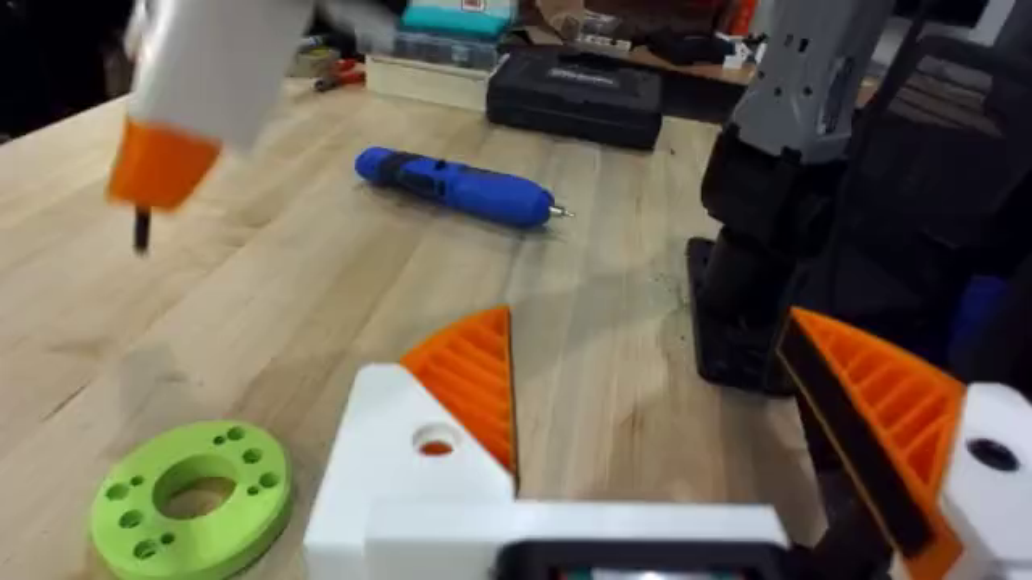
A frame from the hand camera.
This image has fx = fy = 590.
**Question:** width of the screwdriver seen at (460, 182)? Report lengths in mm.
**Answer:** Roughly 46 mm.

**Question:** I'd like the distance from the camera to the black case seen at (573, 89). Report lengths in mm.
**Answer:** Around 785 mm.

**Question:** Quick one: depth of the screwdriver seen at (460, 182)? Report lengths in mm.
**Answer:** The screwdriver seen at (460, 182) sits about 562 mm away.

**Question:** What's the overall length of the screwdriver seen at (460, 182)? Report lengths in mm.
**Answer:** I'd say 217 mm.

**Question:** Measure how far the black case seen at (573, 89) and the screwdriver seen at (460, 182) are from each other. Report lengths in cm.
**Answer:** The distance is about 30.8 cm.

